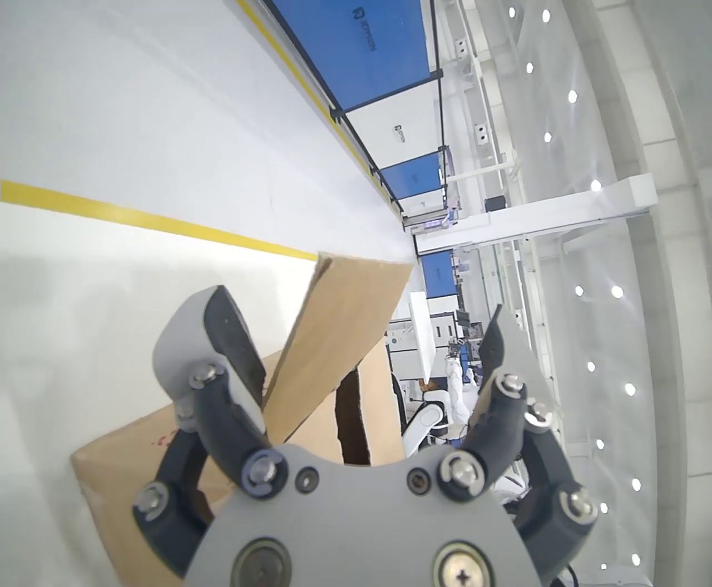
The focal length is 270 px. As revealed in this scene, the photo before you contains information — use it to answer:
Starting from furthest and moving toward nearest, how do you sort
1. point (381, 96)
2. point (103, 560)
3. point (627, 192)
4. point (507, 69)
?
1. point (507, 69)
2. point (627, 192)
3. point (381, 96)
4. point (103, 560)

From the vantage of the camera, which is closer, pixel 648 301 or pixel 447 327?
pixel 447 327

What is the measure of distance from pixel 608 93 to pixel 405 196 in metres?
5.528

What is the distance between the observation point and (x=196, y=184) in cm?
106.4

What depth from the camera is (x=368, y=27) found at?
189.5cm

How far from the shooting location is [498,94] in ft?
23.459

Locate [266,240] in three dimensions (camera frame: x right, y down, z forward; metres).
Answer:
(-0.538, -0.298, 1.474)

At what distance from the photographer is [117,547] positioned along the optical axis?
0.166 m

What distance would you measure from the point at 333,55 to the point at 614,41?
7.250m

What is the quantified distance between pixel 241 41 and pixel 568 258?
9.077m

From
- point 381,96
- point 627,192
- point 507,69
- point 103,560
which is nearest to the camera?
point 103,560

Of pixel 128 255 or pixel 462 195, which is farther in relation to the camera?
pixel 462 195

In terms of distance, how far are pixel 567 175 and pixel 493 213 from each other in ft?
7.289

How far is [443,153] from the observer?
3.951 meters

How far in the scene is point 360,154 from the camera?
3.733 m

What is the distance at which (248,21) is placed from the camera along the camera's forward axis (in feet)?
5.106

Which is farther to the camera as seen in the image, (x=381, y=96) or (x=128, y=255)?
(x=381, y=96)

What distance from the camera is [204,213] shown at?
1.089 m

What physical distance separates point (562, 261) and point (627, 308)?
2016 millimetres

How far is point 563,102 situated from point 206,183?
8.974 metres

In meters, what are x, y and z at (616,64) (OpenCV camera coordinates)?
(5.463, -4.958, 4.962)

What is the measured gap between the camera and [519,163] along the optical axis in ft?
23.782

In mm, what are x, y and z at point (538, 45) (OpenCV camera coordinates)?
(4680, -6670, 6482)
